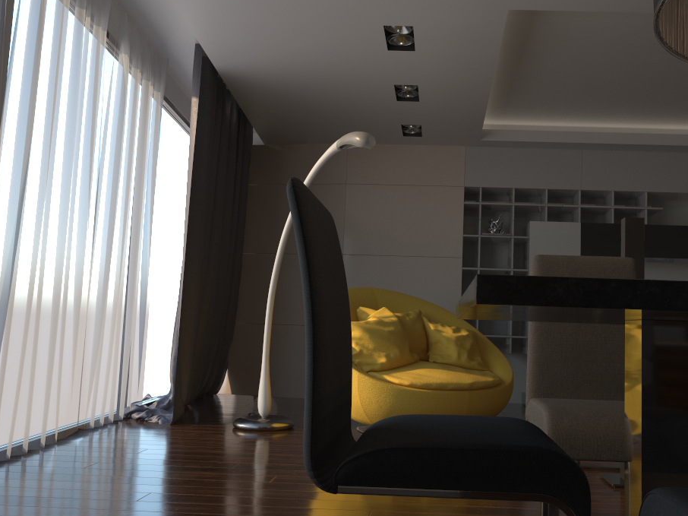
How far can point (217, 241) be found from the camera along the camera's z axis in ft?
18.7

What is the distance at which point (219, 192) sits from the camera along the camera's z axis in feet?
18.7

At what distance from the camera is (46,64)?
359cm

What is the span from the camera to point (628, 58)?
4.62m

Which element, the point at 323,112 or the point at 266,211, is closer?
the point at 323,112

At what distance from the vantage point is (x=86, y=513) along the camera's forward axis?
2479mm

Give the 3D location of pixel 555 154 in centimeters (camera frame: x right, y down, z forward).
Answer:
(206, -101, 634)

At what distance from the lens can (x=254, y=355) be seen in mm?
6674

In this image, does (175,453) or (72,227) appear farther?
(72,227)

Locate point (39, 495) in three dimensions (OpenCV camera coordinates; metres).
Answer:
(-1.17, 0.92, 2.73)

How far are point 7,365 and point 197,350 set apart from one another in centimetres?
226

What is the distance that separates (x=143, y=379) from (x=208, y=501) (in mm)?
2751

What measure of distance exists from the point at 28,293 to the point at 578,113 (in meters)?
4.61

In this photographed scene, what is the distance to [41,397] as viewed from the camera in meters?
3.66

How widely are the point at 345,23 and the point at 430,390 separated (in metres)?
2.28

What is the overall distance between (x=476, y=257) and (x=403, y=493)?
567 cm

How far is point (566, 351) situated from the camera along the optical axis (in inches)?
85.0

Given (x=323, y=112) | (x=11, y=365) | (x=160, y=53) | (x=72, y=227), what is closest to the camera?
(x=11, y=365)

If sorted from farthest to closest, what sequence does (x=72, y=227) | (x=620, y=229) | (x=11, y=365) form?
1. (x=620, y=229)
2. (x=72, y=227)
3. (x=11, y=365)

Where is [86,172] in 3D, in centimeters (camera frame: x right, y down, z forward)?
(-146, -49, 403)

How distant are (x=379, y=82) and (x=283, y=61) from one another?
720 millimetres

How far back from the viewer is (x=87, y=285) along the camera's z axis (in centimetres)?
417

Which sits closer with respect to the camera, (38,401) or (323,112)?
(38,401)
